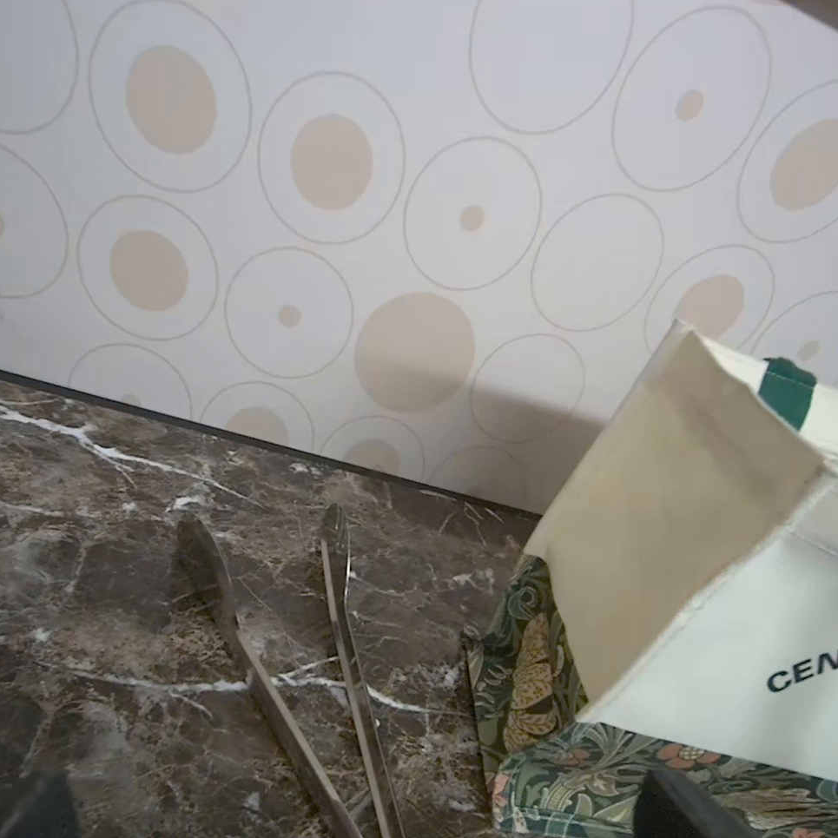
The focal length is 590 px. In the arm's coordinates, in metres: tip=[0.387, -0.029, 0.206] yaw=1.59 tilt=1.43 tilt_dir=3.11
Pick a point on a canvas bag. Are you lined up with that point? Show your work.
Canvas bag: at (750, 560)
Where the gripper would land, going straight down: below the picture
Error right in the picture ≈ 0.156 m
Error up in the picture ≈ 0.108 m
Picture right, in the arm's axes = (cos(yaw), sin(yaw)) = (cos(1.59), sin(1.59)) = (-0.019, 1.000)
Picture up, in the arm's axes = (-sin(yaw), cos(yaw)) = (-1.000, -0.019)
Move = error right * picture right + error up * picture up = 0.156 * (-0.019, 1.000) + 0.108 * (-1.000, -0.019) = (-0.111, 0.154) m
Goal = tip + move = (0.387, -0.029) + (-0.111, 0.154) = (0.276, 0.125) m
Length of the move = sqrt((-0.111)^2 + 0.154^2) = 0.190 m
Lined up (within 0.02 m)? 0.190 >= 0.02, so no
